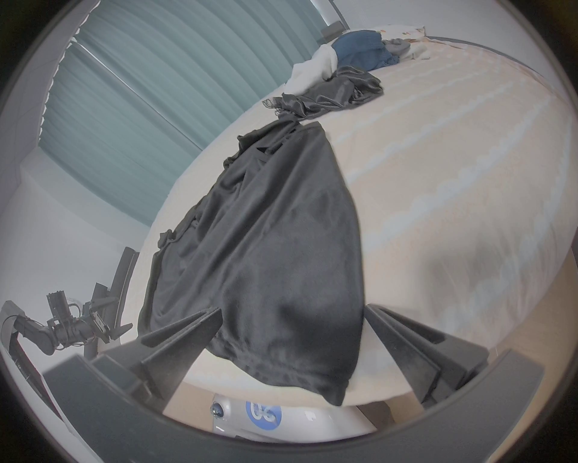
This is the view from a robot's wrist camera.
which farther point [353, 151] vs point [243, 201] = Point [243, 201].
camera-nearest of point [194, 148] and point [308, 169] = Point [308, 169].
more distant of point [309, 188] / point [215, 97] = Point [215, 97].
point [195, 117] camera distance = 1143 millimeters.
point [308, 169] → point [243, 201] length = 99 millimeters.
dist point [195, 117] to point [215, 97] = 270 millimeters.
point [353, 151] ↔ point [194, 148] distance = 1794 millimeters.
